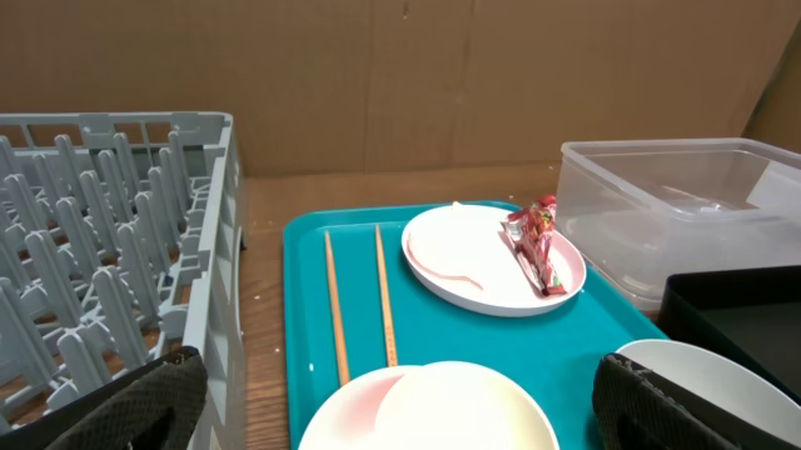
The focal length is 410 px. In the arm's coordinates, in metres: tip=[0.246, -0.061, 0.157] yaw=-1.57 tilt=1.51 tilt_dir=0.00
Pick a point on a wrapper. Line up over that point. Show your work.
Wrapper: at (536, 245)
Spot straight below the gripper: below the picture
Error right in the picture ≈ 0.147 m
Error up in the picture ≈ 0.285 m
Picture right, in the arm's axes = (cos(yaw), sin(yaw)) = (cos(-1.57), sin(-1.57)) = (0.001, -1.000)
Picture up, in the arm's axes = (-sin(yaw), cos(yaw)) = (1.000, 0.001)
Move = error right × picture right + error up × picture up = 0.147 × (0.001, -1.000) + 0.285 × (1.000, 0.001) = (0.285, -0.147) m
Target = tip + move = (0.246, -0.061) + (0.285, -0.147) = (0.531, -0.208) m
Length of the move = √(0.285² + (-0.147)²) = 0.321 m
Lined up already (within 0.02 m)? 0.321 ≥ 0.02, so no
